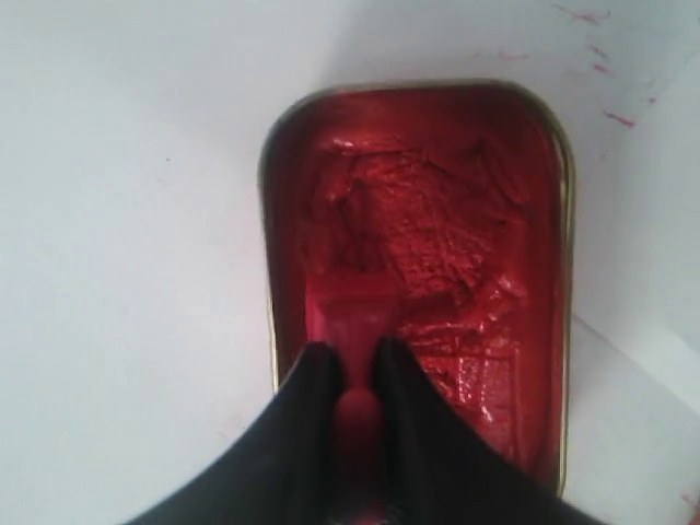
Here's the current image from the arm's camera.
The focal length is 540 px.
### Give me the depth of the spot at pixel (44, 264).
19.0 cm

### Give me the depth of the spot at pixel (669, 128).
15.4 cm

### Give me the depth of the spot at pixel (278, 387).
17.1 cm

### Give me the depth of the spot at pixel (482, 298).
15.9 cm

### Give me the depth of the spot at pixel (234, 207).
17.5 cm

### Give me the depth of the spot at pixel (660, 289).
16.2 cm

